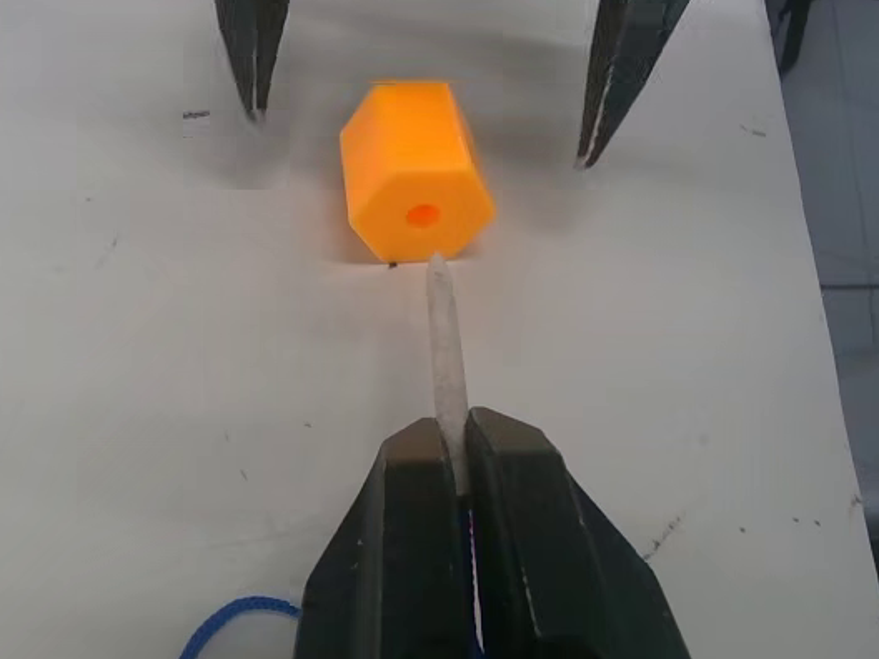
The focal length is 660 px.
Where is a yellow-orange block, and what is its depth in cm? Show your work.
Location: (420, 202)
Edge pixels: (406, 83), (426, 258)
Apparent size = √((426 − 406)² + (258 − 83)²) = 176 px
Actual size ≈ 3.7 cm
Distance from the camera = focal length × actual size ÷ apparent size = 660 × 3.7 ÷ 176 = 13.9 cm
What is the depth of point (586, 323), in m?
0.14
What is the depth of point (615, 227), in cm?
15.9
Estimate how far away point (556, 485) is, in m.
0.07
